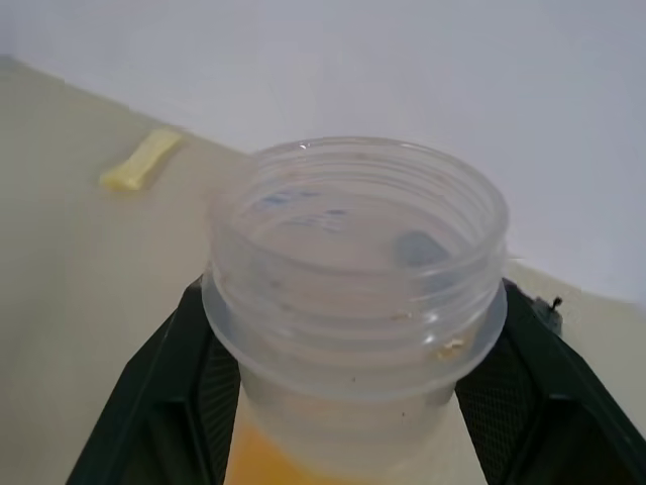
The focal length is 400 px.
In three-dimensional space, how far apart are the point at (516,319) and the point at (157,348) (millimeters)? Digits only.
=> 61
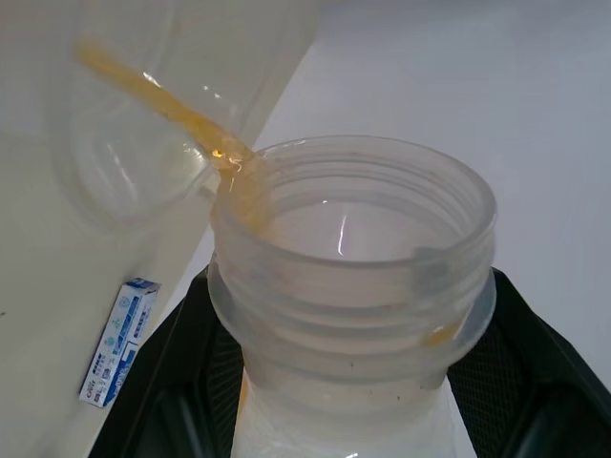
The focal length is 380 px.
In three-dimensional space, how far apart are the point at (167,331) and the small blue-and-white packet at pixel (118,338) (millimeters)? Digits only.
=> 413
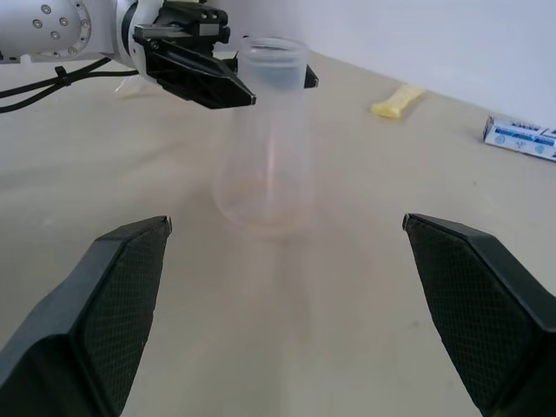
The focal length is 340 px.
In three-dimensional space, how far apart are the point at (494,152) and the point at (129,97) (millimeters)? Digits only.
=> 504
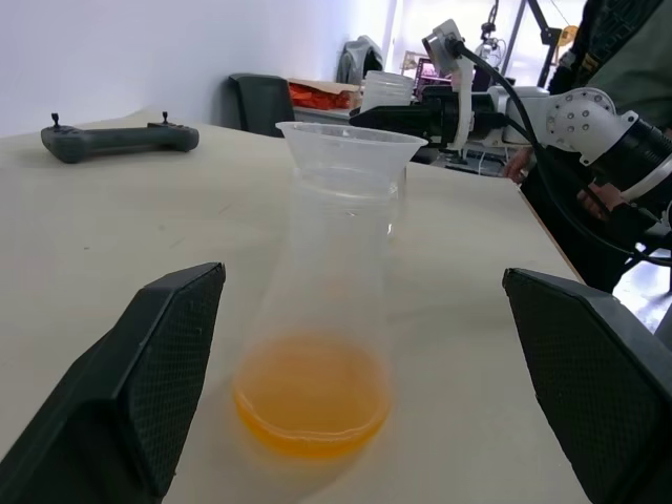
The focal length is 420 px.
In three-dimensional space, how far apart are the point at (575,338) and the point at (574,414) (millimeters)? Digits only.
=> 14
